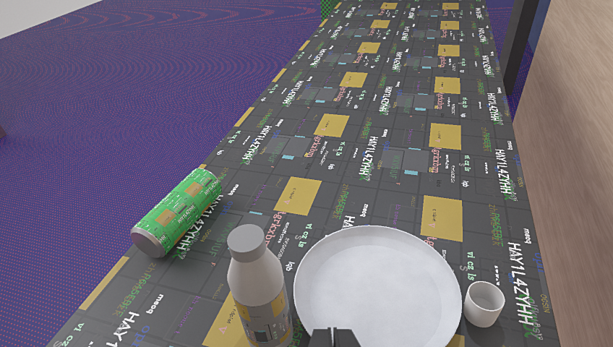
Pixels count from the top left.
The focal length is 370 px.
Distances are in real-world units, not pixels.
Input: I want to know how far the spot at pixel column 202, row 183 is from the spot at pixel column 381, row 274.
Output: About 27 centimeters
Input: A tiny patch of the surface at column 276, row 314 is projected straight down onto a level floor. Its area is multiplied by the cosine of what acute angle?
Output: About 90°
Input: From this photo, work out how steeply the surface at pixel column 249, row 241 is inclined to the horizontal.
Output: About 0°
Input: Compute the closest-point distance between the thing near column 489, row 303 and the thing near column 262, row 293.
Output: About 18 centimeters
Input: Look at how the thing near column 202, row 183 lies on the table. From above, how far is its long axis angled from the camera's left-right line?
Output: About 66°
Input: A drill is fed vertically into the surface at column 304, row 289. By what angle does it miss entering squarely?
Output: About 34°
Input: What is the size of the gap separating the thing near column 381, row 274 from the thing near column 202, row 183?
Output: About 17 centimeters
